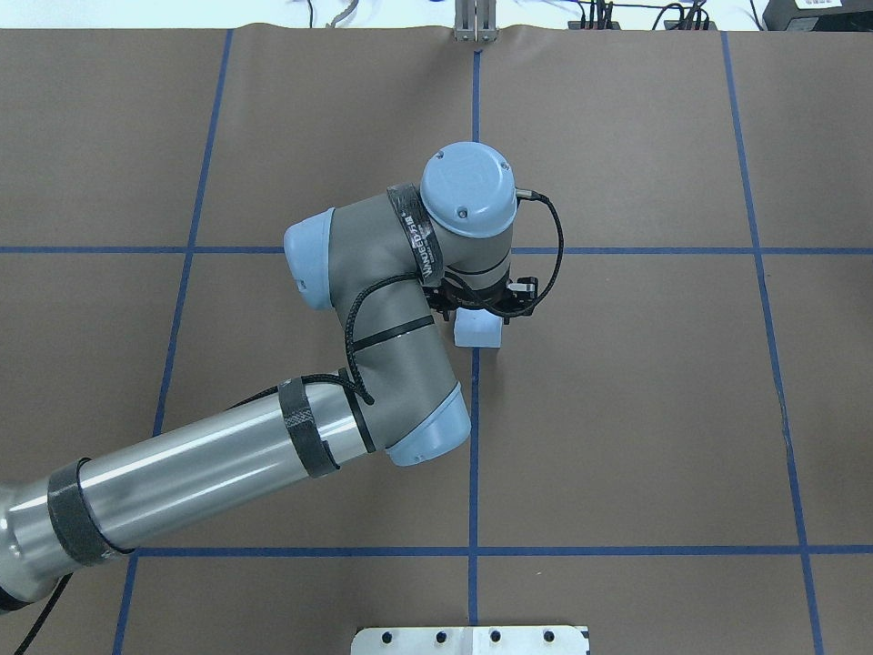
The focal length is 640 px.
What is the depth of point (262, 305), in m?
0.865
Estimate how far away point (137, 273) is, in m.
0.884
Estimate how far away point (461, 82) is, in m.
1.000
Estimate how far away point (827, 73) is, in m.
1.021
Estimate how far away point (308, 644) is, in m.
0.720
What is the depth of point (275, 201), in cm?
92.7
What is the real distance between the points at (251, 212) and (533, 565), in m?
0.621
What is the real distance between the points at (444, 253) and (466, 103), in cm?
54.0
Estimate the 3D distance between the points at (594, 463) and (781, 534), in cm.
23.7
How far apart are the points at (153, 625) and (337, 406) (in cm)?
44.5
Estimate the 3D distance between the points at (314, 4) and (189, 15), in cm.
22.8
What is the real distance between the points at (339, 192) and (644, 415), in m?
0.535
